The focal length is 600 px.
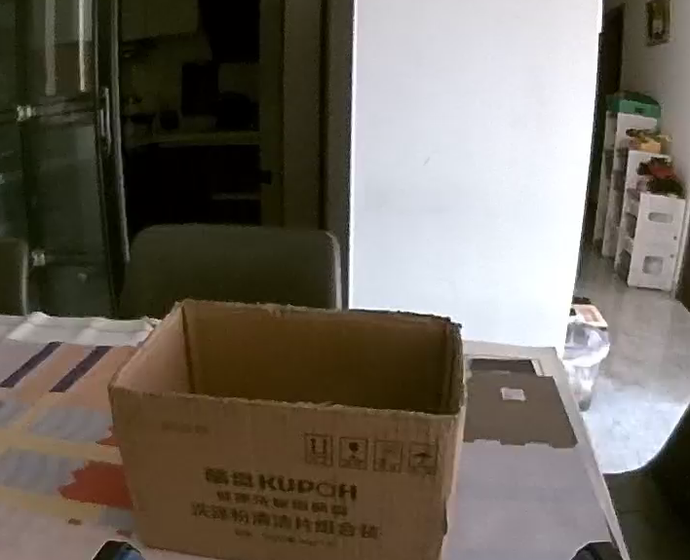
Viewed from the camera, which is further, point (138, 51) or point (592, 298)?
point (592, 298)

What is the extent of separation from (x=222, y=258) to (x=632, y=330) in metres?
2.49

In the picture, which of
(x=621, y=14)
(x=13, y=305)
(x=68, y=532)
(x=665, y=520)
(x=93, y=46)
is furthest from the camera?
(x=621, y=14)

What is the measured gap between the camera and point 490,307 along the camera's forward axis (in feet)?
5.19

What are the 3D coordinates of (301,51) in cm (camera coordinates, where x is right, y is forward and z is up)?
(-12.3, 162.2, 65.5)

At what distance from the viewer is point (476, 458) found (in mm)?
551

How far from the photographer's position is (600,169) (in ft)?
12.98

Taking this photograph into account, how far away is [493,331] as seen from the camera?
1.60 metres

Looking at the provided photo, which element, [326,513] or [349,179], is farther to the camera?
[349,179]

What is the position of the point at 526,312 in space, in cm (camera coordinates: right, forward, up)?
(48.9, 157.1, -7.9)

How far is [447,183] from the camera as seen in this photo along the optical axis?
150.1cm

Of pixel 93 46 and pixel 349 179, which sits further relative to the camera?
pixel 93 46

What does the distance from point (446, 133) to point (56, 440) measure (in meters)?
1.18

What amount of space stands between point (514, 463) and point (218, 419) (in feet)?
1.02

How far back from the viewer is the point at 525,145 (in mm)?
1440

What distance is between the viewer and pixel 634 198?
347.1cm

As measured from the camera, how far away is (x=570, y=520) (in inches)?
17.95

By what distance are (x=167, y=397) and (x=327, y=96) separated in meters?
1.25

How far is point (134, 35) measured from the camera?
1.69 metres

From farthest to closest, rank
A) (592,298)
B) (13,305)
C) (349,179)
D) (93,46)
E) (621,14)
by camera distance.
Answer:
(621,14)
(592,298)
(93,46)
(349,179)
(13,305)

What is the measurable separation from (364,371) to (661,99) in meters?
4.04

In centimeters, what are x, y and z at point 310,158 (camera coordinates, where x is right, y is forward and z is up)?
(-9.9, 170.1, 35.1)

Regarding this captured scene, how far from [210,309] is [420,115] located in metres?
1.10
